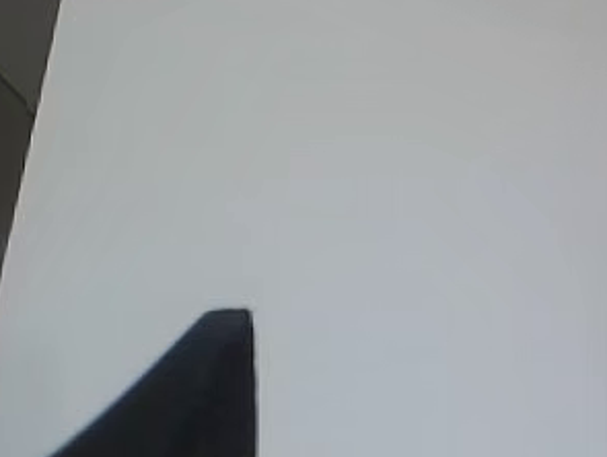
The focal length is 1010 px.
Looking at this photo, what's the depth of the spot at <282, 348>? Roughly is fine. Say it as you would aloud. Five hundred three millimetres
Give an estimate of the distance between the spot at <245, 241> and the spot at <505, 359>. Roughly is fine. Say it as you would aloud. One hundred fifty millimetres
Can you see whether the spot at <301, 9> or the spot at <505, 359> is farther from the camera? The spot at <301, 9>
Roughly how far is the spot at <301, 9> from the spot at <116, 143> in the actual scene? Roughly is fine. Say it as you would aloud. One hundred thirty-one millimetres
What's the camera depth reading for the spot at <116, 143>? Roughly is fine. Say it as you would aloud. Five hundred ninety millimetres
